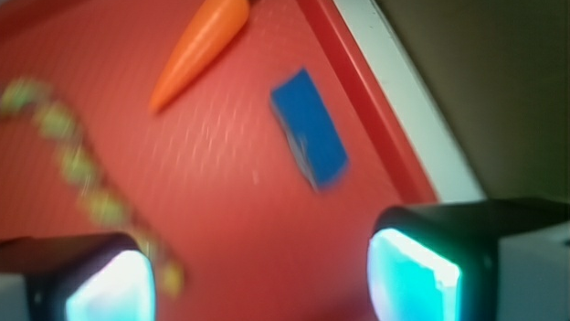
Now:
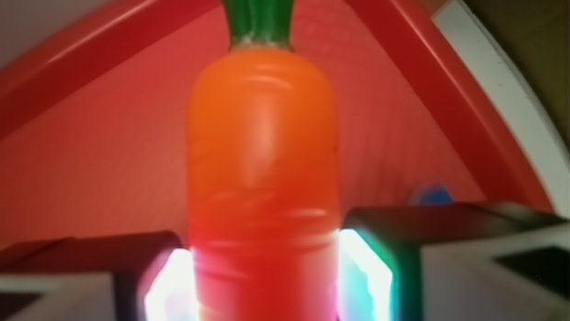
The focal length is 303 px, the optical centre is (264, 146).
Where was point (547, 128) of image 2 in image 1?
[404, 45]
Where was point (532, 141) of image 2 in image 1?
[389, 51]
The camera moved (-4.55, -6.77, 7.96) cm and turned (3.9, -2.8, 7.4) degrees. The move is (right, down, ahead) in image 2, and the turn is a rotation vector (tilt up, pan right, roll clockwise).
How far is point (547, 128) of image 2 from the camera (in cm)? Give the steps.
In image 1: (404, 45)
Lens distortion: too large to triangulate
Depth ≈ 15.2 cm
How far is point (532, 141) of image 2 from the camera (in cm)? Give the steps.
In image 1: (389, 51)
Lens distortion: too large to triangulate
Depth ≈ 15.0 cm
